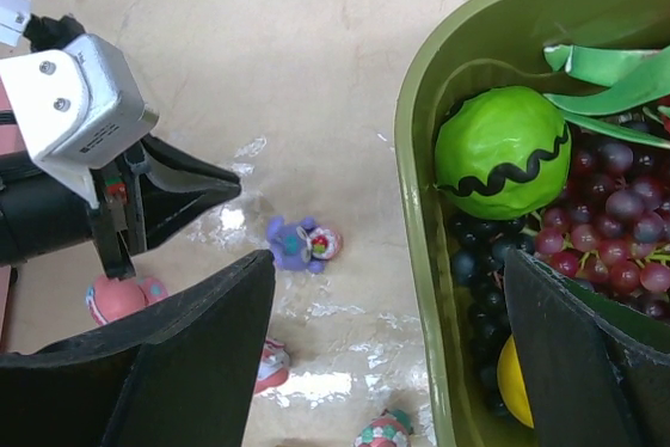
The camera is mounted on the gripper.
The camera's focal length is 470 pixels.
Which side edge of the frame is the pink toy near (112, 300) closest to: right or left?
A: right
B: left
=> B
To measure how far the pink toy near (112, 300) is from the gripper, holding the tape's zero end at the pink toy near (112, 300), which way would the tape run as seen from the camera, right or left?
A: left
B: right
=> B
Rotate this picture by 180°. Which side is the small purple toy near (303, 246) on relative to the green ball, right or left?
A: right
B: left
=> A
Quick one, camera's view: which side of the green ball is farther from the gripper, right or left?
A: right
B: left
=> A
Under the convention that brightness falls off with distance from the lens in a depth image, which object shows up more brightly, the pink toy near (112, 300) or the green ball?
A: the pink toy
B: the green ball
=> B
